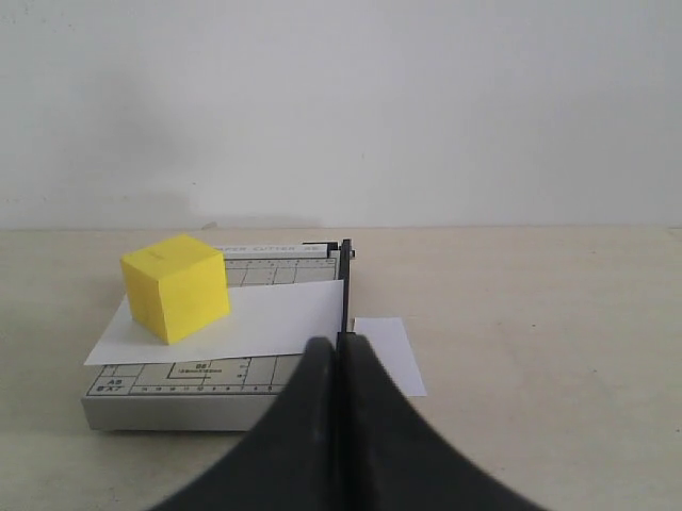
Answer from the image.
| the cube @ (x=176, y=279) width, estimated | 8.3 cm. |
